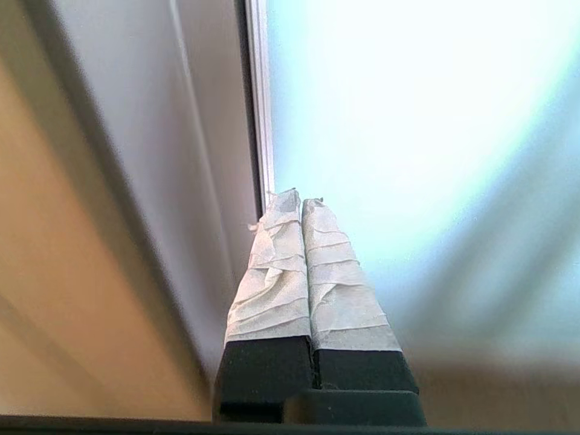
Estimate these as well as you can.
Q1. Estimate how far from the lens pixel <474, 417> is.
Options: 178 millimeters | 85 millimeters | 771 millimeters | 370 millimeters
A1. 771 millimeters

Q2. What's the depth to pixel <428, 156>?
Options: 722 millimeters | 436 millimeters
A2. 436 millimeters

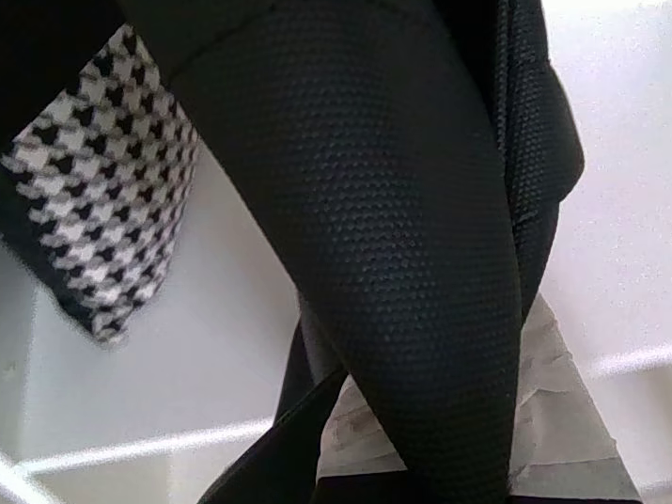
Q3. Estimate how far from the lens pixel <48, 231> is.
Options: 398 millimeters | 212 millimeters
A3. 398 millimeters

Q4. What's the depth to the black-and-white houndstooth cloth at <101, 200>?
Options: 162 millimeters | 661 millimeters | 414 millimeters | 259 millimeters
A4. 414 millimeters

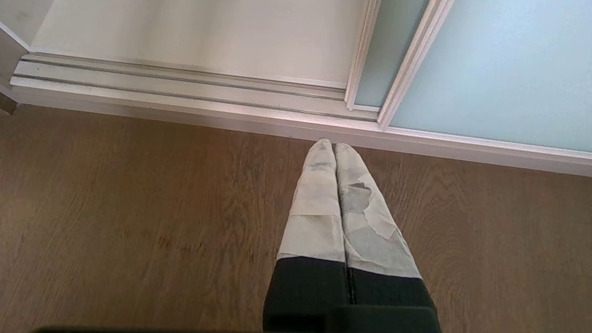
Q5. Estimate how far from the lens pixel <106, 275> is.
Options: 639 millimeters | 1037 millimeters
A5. 639 millimeters

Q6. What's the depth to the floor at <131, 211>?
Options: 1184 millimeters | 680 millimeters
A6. 680 millimeters

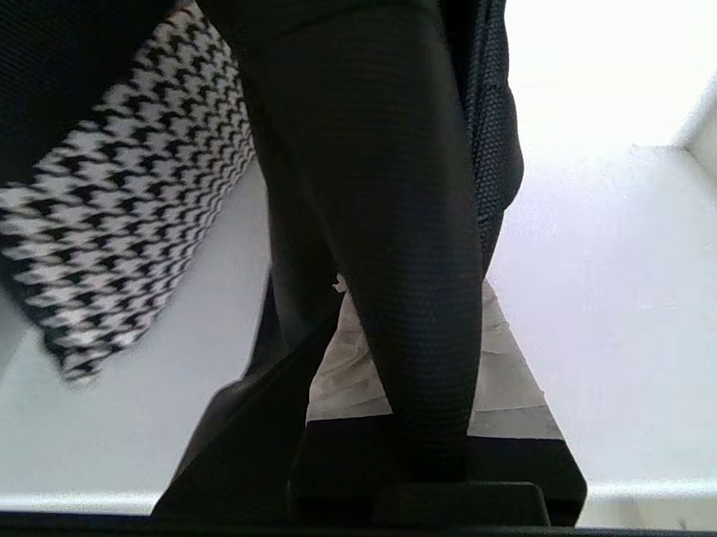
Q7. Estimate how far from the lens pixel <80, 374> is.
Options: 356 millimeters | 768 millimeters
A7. 356 millimeters

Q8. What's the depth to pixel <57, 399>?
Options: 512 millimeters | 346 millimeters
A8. 346 millimeters

